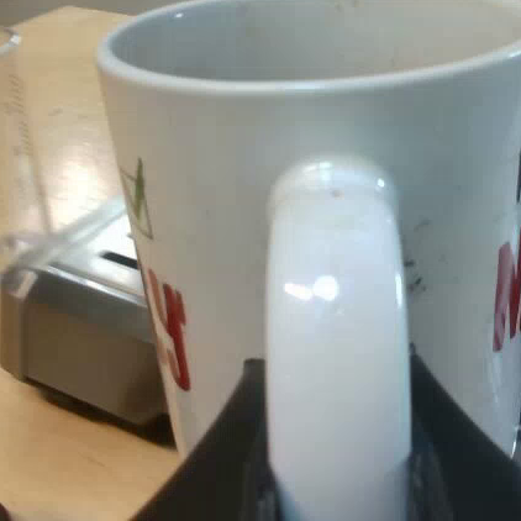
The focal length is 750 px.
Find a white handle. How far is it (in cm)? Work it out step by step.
Position in the image: (337, 385)
Edge pixels: (267, 338), (408, 338)
Apparent size = 408 - 267 = 141 px
True size ≈ 1.7 cm
Distance = focal length × true size / apparent size = 750 × 1.7 / 141 = 9.0 cm
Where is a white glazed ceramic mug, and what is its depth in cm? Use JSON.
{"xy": [366, 91], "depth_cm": 10.8}
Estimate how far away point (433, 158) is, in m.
0.12
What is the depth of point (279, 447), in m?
0.08
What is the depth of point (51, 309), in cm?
27.3
